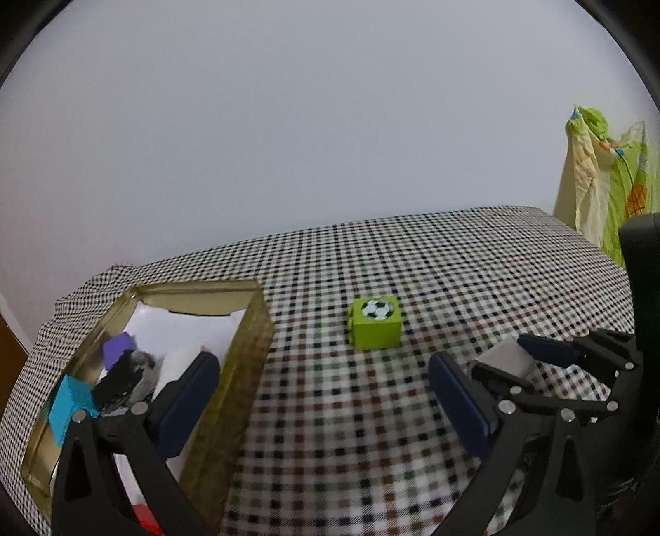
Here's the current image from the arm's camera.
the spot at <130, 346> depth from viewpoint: 19.1 centimeters
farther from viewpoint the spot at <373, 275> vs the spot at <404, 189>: the spot at <404, 189>
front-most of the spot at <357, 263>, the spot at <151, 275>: the spot at <357, 263>
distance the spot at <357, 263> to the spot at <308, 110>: 23.5 centimeters
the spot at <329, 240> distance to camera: 35.7 centimeters
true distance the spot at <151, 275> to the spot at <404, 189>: 45.5 centimeters
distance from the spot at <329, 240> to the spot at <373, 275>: 10.8 centimeters
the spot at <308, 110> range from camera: 31.0 centimeters
